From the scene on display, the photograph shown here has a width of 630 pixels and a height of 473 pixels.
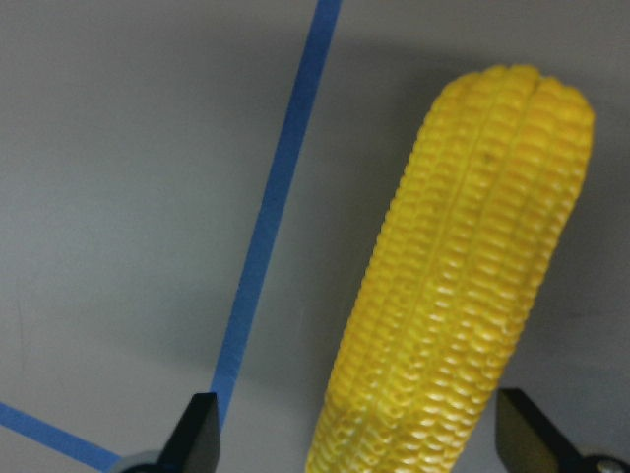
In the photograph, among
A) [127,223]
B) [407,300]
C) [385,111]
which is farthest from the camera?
[127,223]

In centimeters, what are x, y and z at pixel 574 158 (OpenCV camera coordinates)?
(7.0, -2.1, 12.5)

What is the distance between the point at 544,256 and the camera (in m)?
0.129

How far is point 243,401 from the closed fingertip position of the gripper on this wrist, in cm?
4.9

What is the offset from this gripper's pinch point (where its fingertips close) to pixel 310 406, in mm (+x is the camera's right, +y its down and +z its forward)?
(-15, 9, 19)

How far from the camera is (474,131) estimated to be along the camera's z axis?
0.128 metres

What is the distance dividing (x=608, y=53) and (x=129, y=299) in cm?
20.9

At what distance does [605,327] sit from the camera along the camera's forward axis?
0.524 feet

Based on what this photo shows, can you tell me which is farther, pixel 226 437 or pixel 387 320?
pixel 226 437

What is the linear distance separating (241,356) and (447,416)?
8.8 cm

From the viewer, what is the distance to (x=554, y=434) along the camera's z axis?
0.116m

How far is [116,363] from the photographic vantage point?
196 mm

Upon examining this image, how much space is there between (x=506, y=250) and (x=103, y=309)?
0.164 metres

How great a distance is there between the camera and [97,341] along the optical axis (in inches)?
7.78

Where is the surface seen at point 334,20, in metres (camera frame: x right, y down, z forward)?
(0.006, -0.086, 0.181)

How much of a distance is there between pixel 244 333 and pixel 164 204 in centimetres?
6.4

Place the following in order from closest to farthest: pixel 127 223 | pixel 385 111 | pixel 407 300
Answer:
1. pixel 407 300
2. pixel 385 111
3. pixel 127 223

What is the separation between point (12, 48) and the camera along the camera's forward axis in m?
0.210

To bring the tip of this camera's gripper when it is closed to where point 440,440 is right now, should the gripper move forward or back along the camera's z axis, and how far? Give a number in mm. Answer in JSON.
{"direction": "back", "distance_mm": 32}

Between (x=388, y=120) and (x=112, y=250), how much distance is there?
5.07 inches

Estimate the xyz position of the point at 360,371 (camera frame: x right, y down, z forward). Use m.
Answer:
(0.013, 0.041, 0.137)

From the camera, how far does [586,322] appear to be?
0.161m

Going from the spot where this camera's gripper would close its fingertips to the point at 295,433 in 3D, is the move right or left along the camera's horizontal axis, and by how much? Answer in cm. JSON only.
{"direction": "left", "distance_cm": 2.1}

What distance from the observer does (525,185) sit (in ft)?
0.404

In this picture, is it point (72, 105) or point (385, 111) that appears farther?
point (72, 105)

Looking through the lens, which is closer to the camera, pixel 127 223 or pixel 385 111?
pixel 385 111

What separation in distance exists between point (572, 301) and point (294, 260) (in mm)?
103
